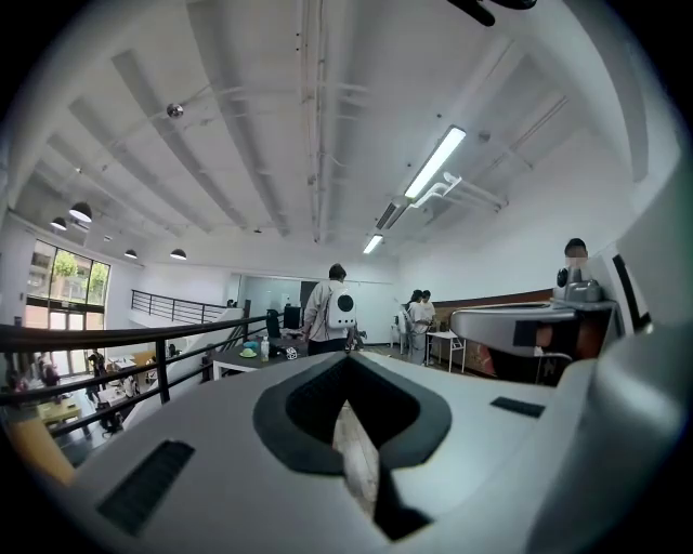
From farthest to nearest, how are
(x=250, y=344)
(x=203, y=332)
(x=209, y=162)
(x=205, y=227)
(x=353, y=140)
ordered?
(x=205, y=227), (x=209, y=162), (x=353, y=140), (x=250, y=344), (x=203, y=332)

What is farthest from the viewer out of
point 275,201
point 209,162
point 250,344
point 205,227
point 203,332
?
point 205,227

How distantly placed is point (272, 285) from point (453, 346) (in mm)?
5420

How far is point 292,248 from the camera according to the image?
16.956ft

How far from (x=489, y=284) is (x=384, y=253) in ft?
12.009

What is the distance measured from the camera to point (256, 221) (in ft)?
14.524

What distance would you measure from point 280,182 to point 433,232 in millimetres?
3653

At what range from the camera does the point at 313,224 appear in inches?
165.29

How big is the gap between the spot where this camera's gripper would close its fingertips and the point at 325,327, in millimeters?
1622

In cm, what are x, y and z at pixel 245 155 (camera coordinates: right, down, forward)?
(-161.4, -192.4, 205.3)

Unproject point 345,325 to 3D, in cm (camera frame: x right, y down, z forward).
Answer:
(1.4, 52.4, 158.6)

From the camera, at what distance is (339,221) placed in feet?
13.519

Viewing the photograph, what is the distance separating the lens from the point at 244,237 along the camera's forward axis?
4.880 metres

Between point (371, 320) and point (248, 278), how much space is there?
14.693ft

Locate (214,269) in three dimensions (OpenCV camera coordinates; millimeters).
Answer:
(-4176, -103, 4432)

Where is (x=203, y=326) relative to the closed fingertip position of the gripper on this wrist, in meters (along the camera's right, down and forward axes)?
(-1.232, 0.408, 0.998)

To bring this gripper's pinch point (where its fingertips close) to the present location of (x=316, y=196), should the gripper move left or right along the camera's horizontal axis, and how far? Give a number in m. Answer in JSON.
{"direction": "left", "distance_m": 0.552}

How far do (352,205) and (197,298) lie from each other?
17.810 feet

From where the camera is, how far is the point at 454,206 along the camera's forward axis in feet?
9.594

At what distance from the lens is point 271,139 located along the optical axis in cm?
190.9

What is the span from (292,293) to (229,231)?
10.237 feet

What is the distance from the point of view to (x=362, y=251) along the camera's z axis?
5.470 metres

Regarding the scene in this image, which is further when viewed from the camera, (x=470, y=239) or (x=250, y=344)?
(x=470, y=239)

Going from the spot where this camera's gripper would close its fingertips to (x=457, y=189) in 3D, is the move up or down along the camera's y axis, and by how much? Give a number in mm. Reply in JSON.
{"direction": "up", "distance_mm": 1149}

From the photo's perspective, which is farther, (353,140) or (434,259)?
(434,259)

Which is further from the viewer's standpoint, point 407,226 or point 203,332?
point 407,226

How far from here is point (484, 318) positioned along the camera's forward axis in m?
0.089
